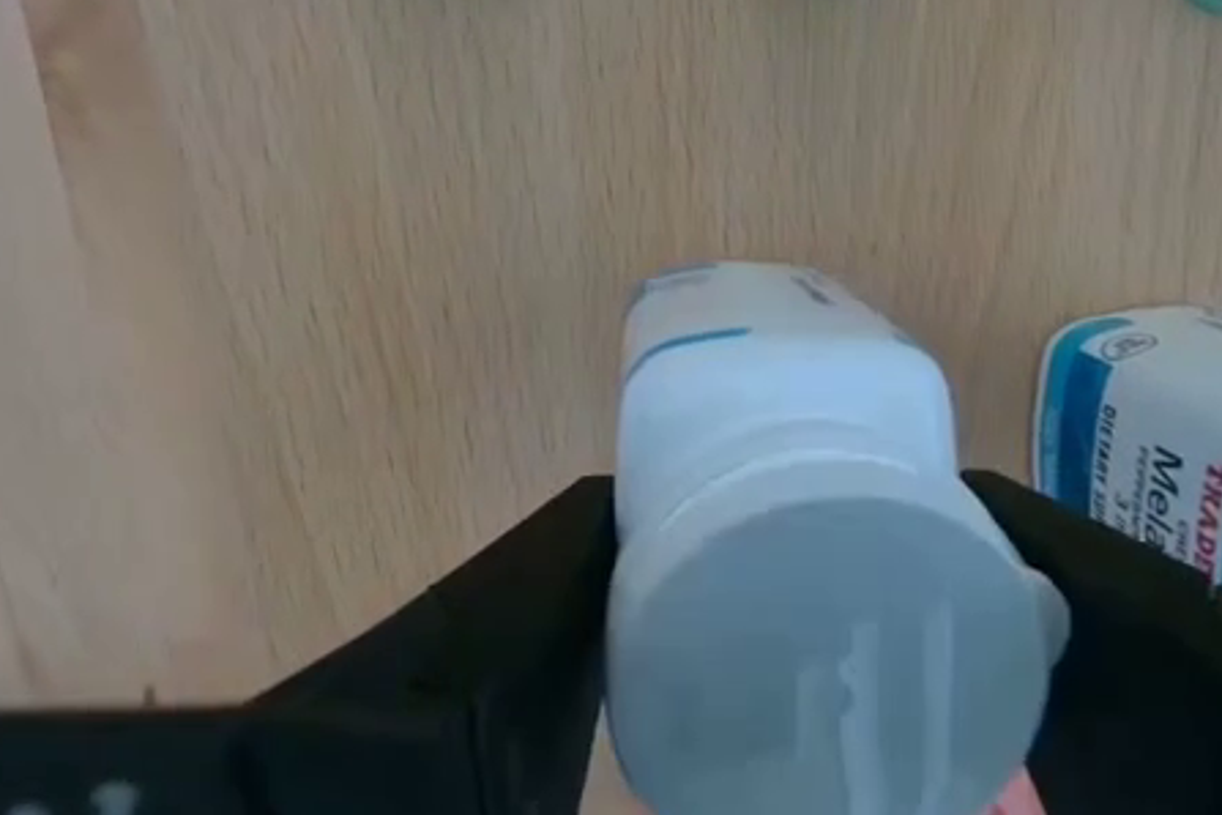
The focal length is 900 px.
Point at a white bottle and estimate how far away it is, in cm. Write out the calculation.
Pixel: (840, 627)
Endpoints: (620, 557), (1046, 582)
Size in pixels = sqrt((1046 - 620)**2 + (582 - 557)**2) = 427 px
Real size ~ 3.6 cm
Distance from the camera = focal length * real size / size in pixels = 900 * 3.6 / 427 = 7.6 cm
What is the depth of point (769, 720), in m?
0.073
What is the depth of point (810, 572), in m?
0.071
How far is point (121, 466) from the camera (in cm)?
28.8
